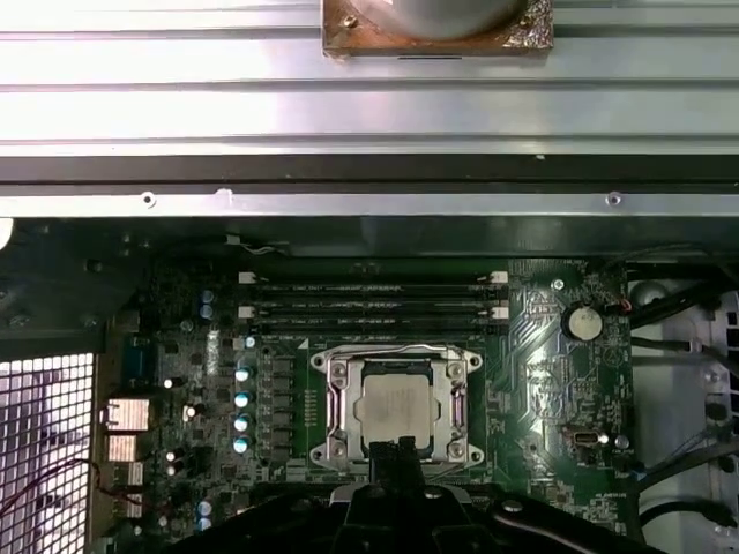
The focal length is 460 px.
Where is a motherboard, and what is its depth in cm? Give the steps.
Position in the image: (278, 362)
Opposite edges: (111, 401), (631, 388)
Span in the image = √((631 − 111)² + (401 − 388)²) = 520 px
Real span ≈ 30.0 cm
Depth = focal length × real span / span in the image = 460 × 30.0 / 520 = 26.5 cm
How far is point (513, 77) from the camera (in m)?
0.314
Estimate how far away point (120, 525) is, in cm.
25.7
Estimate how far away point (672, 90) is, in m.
0.310
